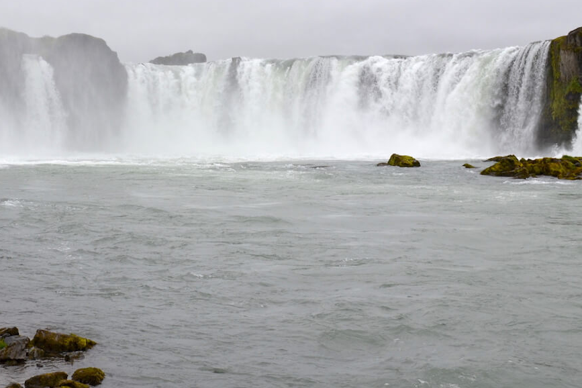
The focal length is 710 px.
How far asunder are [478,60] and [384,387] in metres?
40.0

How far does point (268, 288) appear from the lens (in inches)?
347

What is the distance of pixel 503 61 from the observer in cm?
4184

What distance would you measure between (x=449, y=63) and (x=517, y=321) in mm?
39082

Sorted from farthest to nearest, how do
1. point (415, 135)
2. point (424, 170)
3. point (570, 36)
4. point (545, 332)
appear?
point (415, 135) > point (570, 36) > point (424, 170) > point (545, 332)

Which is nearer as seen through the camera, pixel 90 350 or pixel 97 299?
pixel 90 350

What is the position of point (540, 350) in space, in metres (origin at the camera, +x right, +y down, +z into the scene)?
(2.18, 1.37, 6.66)

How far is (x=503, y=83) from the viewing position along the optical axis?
41918mm

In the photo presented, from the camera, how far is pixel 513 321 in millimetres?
7534

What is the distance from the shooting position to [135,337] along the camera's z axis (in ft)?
22.0

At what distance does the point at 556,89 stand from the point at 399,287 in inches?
1317

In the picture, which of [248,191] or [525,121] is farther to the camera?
[525,121]

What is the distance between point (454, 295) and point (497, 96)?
35711 millimetres

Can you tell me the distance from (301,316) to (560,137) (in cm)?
3473

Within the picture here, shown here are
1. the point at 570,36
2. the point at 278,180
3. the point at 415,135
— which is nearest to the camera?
the point at 278,180

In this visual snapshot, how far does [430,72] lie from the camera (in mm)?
45936

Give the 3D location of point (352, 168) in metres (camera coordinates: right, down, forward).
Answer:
(2.66, -1.17, 31.41)

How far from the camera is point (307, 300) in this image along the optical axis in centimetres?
824

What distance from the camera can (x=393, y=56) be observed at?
163ft

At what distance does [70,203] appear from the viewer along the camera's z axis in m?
17.3

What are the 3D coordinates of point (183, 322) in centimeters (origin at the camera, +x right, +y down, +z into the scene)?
(-110, 130, 725)

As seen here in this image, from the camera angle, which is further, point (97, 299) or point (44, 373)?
point (97, 299)

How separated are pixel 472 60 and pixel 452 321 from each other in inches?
1514
